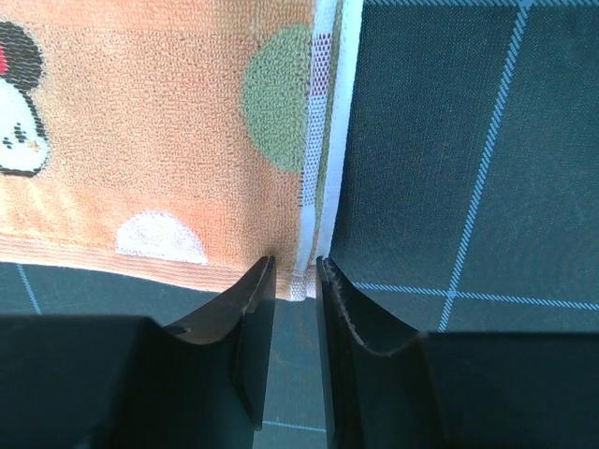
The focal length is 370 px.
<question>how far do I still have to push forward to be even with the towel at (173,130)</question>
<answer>Something like 1.2 in.</answer>
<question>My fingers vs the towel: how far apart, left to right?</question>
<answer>Approximately 1.7 in left.</answer>
